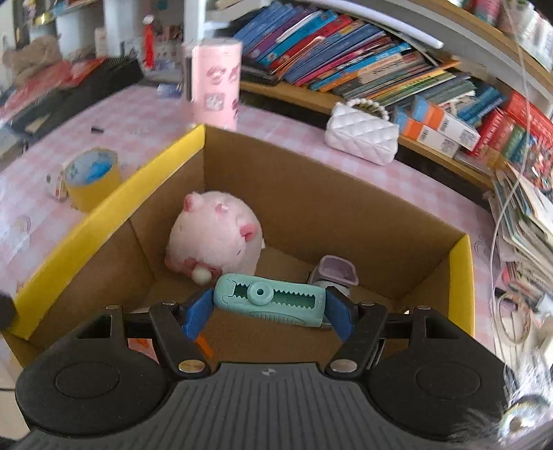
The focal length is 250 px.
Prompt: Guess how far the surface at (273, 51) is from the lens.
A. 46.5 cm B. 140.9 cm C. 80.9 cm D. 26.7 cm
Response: A.

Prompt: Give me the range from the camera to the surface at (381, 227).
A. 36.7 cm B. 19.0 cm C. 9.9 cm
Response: B.

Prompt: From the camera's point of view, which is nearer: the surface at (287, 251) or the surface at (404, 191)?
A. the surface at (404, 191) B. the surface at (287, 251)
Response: B.

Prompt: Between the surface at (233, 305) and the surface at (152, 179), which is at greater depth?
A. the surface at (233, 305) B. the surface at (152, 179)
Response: B.

